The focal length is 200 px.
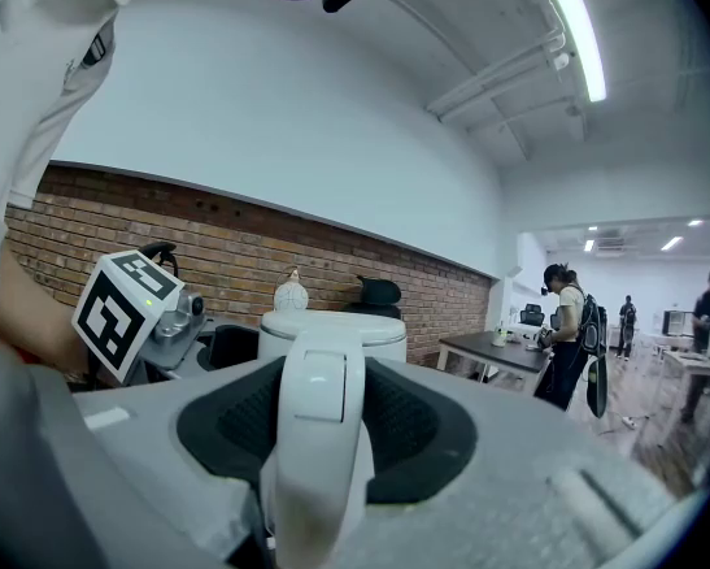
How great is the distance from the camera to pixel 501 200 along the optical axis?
2.212 meters

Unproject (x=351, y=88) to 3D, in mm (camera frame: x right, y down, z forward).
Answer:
(11, -1219, 883)

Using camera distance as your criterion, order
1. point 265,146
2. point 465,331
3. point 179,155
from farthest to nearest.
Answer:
1. point 465,331
2. point 265,146
3. point 179,155

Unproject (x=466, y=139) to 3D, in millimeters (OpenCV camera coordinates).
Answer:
(1282, -1540, 1687)

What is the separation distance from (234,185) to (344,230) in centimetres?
63.0

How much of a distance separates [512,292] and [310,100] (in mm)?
3057

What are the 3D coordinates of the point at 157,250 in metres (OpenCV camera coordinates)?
(-0.535, -0.079, 0.374)

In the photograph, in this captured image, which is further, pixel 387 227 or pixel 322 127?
pixel 387 227

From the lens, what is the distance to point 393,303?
1.130m

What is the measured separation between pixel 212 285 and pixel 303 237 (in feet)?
1.635

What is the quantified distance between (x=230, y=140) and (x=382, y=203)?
857mm

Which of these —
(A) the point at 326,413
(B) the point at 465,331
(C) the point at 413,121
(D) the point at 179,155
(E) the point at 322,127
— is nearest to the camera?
(A) the point at 326,413

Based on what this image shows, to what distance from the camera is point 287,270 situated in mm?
933

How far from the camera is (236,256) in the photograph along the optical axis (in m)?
0.788

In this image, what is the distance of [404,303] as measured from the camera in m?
1.430

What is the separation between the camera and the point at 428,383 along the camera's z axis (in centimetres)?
7.3

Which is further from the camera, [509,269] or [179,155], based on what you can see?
[509,269]

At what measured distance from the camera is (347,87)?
867 mm

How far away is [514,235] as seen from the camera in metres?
2.180

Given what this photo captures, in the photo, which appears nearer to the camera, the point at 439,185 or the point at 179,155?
the point at 179,155

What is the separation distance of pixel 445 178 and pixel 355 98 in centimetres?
97.4

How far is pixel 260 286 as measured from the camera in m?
0.863

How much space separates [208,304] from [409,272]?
1.277 m
